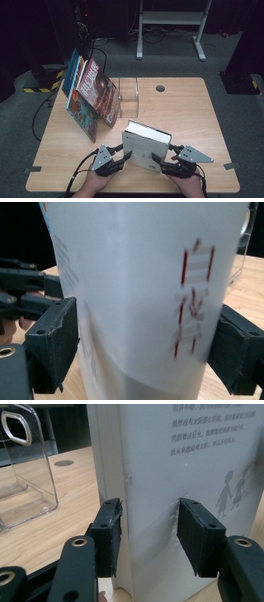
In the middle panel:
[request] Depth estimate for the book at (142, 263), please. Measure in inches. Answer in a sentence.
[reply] Seen from the camera, the book at (142, 263) lies at a depth of 2.2 in.
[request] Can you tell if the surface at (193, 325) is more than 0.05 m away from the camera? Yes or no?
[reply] Yes.
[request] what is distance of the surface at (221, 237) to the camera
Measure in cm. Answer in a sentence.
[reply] In camera coordinates, the surface at (221, 237) has a depth of 5.6 cm.
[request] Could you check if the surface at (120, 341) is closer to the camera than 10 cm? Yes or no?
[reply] Yes.
